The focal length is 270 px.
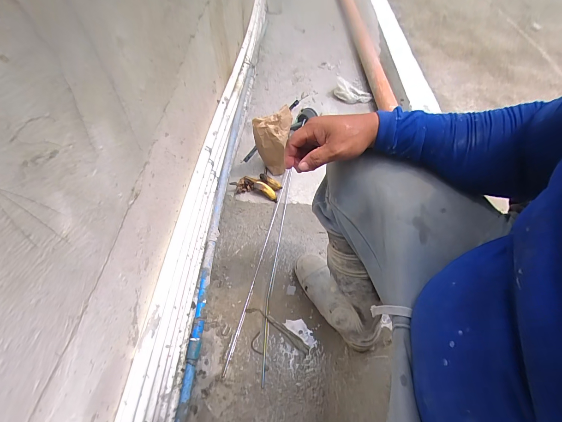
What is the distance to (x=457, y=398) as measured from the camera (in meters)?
0.230

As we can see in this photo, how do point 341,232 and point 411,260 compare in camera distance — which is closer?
point 411,260

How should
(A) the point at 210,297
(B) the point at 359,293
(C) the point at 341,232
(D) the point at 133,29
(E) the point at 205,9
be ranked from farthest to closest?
(A) the point at 210,297 > (E) the point at 205,9 > (B) the point at 359,293 > (C) the point at 341,232 > (D) the point at 133,29

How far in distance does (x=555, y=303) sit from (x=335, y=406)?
1.950 feet

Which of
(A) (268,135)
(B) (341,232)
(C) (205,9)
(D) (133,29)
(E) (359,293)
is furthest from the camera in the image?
(A) (268,135)

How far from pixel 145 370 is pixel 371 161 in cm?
49.3

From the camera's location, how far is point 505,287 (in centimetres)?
21.7

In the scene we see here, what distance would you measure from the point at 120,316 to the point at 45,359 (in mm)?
124

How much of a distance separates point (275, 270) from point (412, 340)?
50.7 centimetres

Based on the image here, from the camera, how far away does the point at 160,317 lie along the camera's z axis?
0.474 meters

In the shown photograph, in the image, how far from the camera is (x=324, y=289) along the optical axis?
69.8cm

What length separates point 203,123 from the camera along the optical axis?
2.347 feet

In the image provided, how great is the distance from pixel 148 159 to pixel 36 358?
293 mm

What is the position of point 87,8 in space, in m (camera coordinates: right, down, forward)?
(-0.201, -0.210, 0.278)

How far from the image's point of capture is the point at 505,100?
1.929 meters

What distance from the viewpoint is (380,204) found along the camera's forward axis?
41.4 cm

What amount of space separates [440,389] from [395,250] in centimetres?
17.9

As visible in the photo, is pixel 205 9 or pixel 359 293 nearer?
pixel 359 293

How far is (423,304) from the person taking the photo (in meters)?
0.322

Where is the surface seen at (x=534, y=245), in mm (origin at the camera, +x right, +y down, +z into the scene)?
(197, 27, 208)

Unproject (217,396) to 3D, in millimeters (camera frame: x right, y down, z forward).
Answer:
(-148, 434, 625)

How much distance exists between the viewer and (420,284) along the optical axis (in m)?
0.376

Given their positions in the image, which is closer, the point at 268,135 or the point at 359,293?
the point at 359,293
